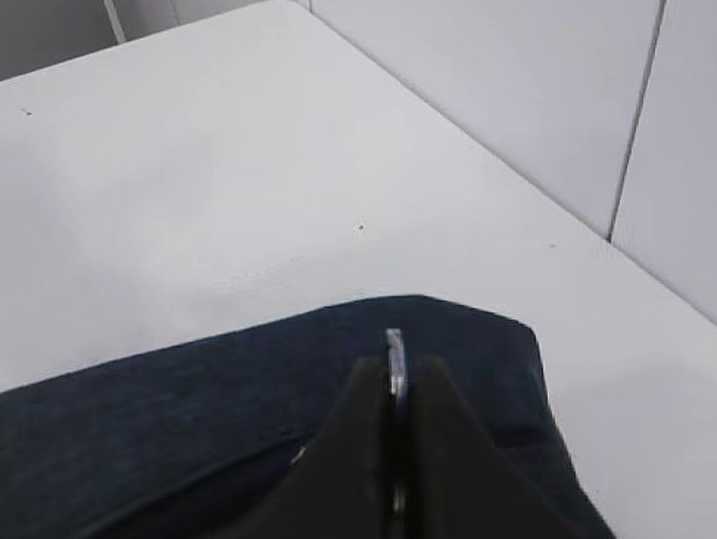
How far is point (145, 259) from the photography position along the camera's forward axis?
502 millimetres

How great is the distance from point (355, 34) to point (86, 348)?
0.383 metres

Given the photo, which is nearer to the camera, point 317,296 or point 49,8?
point 317,296

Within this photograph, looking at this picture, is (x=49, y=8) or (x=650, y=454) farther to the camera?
(x=49, y=8)

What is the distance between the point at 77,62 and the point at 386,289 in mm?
438

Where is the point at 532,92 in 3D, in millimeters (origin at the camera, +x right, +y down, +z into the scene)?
(118, -120, 482)

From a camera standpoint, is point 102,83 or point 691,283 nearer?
point 691,283

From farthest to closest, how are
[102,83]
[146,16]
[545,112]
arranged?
1. [146,16]
2. [102,83]
3. [545,112]

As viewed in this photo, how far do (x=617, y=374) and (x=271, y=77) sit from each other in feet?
1.375

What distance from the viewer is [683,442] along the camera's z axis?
364 millimetres

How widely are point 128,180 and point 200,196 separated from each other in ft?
0.214

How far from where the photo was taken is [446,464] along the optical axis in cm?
8.5

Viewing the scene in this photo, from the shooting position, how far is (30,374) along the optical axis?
0.439 metres

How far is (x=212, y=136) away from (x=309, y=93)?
0.313ft

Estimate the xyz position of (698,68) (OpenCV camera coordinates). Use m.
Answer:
(0.173, -0.102, 0.359)

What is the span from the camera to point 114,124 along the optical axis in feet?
2.065

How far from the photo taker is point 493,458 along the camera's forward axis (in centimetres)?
8.6

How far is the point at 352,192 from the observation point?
1.754 ft

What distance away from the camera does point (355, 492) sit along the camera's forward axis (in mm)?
80

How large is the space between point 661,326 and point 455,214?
0.159 metres

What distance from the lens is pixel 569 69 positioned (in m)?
0.441

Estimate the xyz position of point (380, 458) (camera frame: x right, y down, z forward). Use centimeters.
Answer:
(0.3, 2.3, 9.0)

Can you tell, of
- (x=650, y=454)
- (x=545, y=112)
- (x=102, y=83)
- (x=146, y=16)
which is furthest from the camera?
(x=146, y=16)
